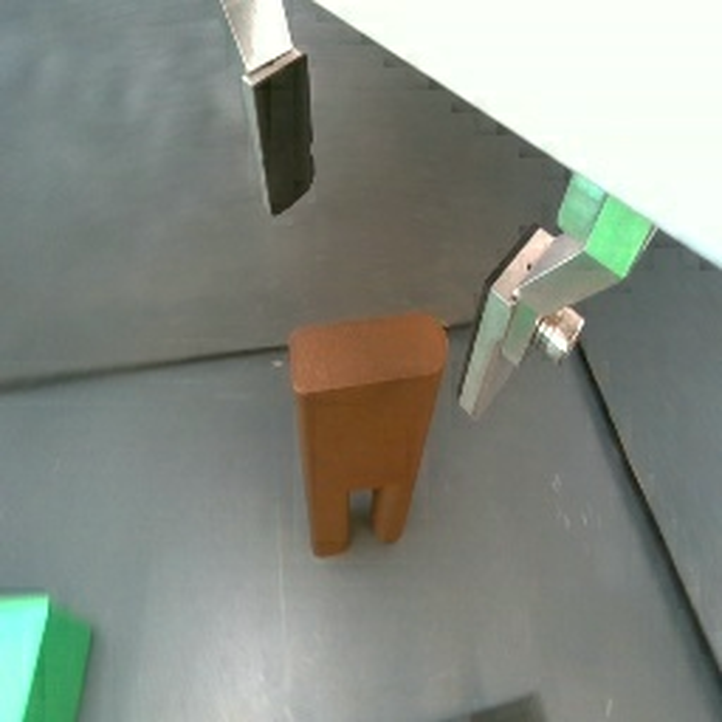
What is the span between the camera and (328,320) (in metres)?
0.35

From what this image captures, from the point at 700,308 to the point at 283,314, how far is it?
299 millimetres

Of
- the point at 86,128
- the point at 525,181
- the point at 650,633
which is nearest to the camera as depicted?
the point at 650,633

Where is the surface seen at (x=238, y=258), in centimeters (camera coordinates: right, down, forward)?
(-8.7, -5.9, 33.4)

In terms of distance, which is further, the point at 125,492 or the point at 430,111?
the point at 430,111

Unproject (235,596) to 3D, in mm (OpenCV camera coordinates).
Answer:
(-73, 111, 274)

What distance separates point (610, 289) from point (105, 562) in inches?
15.65

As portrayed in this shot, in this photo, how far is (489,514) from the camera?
0.984 ft

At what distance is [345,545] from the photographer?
279 mm

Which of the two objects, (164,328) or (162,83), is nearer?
(162,83)

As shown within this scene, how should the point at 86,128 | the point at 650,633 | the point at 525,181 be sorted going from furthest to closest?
the point at 525,181, the point at 86,128, the point at 650,633

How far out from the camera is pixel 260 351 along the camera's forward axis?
0.35 m

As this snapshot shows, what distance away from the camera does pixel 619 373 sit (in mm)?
329

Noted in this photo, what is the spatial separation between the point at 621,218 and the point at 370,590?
0.24 m

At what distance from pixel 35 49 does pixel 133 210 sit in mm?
97

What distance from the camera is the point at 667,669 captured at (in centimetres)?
25.9

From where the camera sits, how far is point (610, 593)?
0.28 m

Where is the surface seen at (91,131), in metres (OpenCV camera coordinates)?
(-0.185, -0.122, 0.308)

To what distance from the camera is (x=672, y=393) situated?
0.990ft

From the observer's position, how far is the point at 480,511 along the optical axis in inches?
11.85

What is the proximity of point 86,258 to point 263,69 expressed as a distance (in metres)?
0.25

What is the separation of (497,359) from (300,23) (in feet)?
0.89
